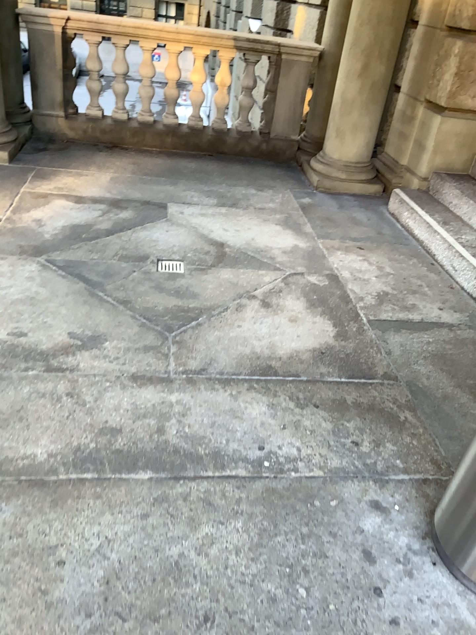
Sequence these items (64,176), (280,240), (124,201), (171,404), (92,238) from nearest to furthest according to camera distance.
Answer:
(171,404)
(92,238)
(280,240)
(124,201)
(64,176)

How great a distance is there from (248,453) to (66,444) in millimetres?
602

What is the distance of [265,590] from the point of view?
140 centimetres

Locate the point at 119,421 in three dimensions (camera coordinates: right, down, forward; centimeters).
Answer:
(-42, 39, 186)

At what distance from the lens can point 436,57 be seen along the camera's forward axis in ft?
12.6

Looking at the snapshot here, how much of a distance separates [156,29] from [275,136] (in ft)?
4.43

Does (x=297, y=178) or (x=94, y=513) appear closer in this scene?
(x=94, y=513)

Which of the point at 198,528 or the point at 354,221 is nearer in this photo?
the point at 198,528

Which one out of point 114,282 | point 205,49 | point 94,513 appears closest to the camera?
point 94,513

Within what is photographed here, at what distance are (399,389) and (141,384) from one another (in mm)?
1063

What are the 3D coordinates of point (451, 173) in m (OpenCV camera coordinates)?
(1.65, -1.05, 4.07)

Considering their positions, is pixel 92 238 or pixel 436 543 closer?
pixel 436 543

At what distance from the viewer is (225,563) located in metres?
1.45

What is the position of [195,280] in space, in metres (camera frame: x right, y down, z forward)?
(-0.22, -0.16, 2.83)

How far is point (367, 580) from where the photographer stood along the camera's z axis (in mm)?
1459

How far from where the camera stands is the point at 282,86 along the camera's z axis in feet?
15.4

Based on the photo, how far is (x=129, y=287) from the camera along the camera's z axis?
2.67 meters

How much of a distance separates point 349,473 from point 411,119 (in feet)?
11.3

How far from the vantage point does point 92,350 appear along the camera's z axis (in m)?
2.19

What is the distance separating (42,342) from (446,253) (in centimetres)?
246

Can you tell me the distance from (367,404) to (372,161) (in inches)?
120

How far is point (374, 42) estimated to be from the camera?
394 cm

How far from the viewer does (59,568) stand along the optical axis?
4.52 ft
